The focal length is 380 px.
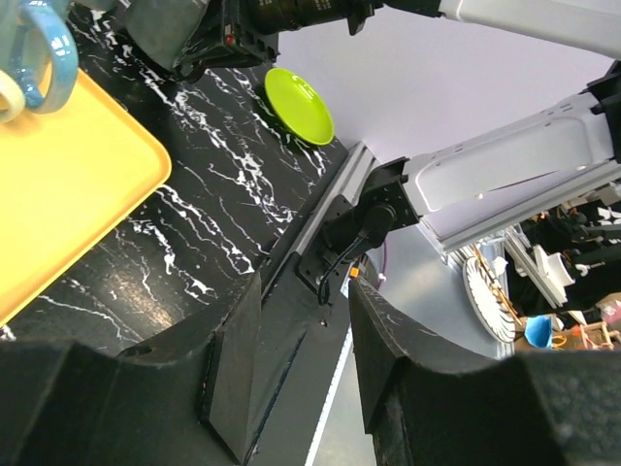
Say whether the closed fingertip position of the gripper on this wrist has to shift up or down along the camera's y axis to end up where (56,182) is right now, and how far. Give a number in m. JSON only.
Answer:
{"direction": "up", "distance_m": 0.065}

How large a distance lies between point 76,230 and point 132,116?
0.157m

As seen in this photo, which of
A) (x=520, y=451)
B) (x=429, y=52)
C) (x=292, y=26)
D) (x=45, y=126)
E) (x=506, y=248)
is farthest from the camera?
(x=506, y=248)

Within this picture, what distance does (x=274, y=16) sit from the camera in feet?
1.219

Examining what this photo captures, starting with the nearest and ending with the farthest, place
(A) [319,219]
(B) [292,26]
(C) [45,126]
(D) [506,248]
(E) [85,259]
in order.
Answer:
(E) [85,259] < (C) [45,126] < (B) [292,26] < (A) [319,219] < (D) [506,248]

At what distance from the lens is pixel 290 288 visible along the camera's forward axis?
0.453 meters

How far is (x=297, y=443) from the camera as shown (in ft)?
1.201

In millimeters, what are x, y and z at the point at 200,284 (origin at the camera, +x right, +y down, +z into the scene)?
(-110, 48, 373)

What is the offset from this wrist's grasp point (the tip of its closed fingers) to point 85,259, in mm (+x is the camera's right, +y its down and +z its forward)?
(-184, 0, 159)

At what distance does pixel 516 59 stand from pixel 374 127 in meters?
0.263

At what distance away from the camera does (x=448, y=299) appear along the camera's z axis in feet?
2.405

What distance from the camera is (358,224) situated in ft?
1.594

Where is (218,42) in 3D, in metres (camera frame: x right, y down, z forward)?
(-0.096, -0.201, 0.388)

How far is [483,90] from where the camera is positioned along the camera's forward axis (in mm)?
652

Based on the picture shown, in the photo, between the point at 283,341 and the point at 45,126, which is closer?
the point at 45,126

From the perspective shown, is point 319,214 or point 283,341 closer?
point 283,341

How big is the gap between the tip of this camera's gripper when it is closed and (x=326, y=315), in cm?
33.4

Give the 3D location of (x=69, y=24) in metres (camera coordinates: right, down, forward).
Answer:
(-0.259, -0.226, 0.400)

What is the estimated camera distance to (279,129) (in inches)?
23.33

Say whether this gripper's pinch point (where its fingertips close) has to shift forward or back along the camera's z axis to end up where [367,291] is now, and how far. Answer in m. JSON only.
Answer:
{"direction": "back", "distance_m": 0.026}

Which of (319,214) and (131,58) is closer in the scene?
(131,58)

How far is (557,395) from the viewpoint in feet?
0.113

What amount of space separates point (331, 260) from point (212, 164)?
0.196 m

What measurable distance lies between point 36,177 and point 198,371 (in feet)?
1.065

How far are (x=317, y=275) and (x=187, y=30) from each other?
0.323 meters

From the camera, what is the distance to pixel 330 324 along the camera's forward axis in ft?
1.547

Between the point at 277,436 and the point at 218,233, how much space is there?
0.213 meters
